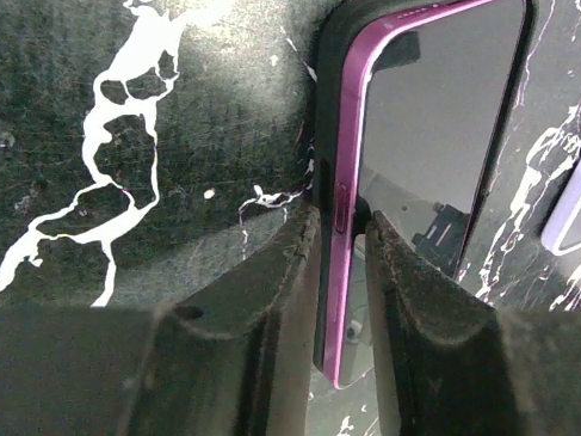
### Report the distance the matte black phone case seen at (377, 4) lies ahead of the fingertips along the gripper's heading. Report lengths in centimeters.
2.6

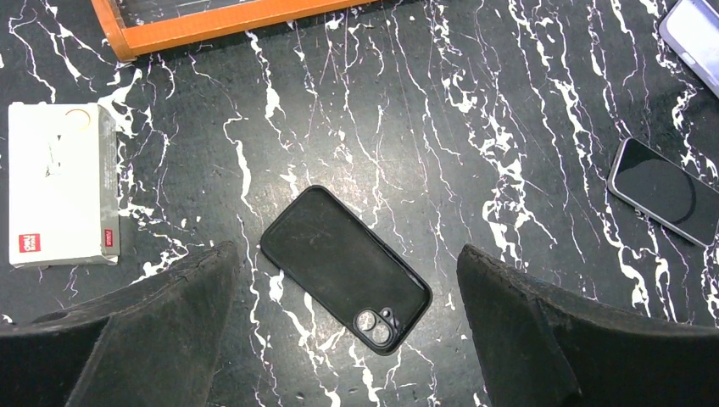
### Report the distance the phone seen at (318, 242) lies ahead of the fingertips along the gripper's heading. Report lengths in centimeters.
9.7

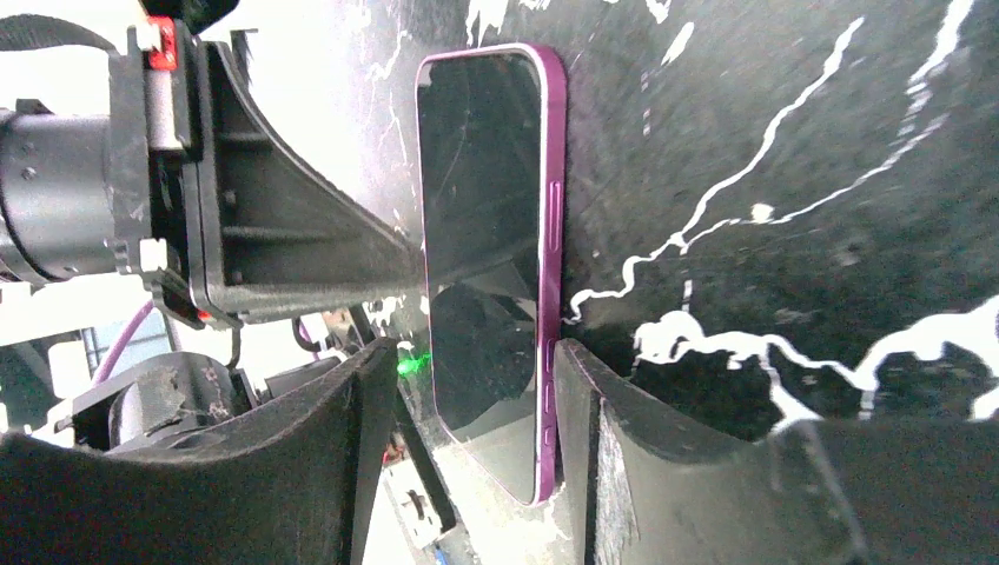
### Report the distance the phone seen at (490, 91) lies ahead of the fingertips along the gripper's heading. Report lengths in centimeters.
5.1

